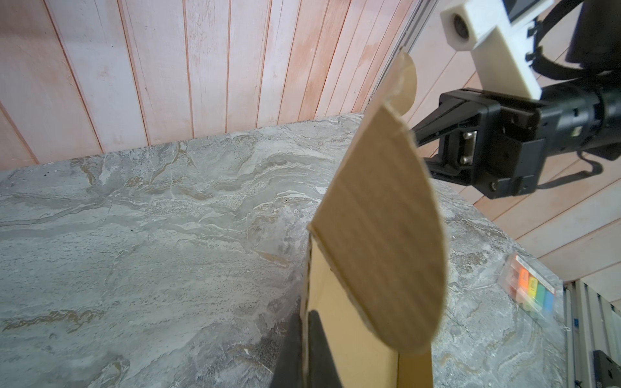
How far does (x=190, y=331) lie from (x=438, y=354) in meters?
0.333

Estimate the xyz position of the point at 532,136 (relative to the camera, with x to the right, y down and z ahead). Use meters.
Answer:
(0.151, -0.039, 0.144)

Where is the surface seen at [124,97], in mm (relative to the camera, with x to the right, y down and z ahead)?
(-264, -139, 318)

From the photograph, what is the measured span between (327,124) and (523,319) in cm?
58.4

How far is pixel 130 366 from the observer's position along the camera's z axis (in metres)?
0.207

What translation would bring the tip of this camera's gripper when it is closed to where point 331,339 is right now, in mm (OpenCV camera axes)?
(24, 73, 109)

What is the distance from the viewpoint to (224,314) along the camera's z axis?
258mm

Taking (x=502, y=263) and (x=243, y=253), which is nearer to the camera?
(x=243, y=253)

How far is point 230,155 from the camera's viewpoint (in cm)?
42.5

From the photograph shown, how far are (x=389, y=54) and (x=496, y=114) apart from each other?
653 mm

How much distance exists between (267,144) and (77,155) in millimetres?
306

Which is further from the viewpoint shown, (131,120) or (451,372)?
(131,120)

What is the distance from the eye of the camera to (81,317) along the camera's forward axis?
0.217m

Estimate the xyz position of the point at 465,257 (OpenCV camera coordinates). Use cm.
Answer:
(34.5, 11.8, 46.6)

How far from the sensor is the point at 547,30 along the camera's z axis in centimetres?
13.3

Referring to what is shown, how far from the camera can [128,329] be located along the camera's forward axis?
0.223 meters

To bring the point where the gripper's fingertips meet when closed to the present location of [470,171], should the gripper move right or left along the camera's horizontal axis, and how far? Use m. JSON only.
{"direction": "right", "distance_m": 0.133}

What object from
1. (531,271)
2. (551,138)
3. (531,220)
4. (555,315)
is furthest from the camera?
(531,220)

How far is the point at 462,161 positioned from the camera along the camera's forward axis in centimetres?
17.2

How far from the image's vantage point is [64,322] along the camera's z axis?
211mm

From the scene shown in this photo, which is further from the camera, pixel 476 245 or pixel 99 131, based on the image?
pixel 476 245

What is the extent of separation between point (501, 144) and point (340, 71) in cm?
51.2

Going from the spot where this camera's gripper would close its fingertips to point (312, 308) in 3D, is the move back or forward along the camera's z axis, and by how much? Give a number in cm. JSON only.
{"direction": "forward", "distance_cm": 8.8}

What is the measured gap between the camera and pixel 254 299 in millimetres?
279

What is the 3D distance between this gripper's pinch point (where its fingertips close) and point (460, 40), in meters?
0.196

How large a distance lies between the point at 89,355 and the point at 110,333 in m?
0.020

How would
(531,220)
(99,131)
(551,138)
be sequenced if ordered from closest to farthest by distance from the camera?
(551,138) < (99,131) < (531,220)
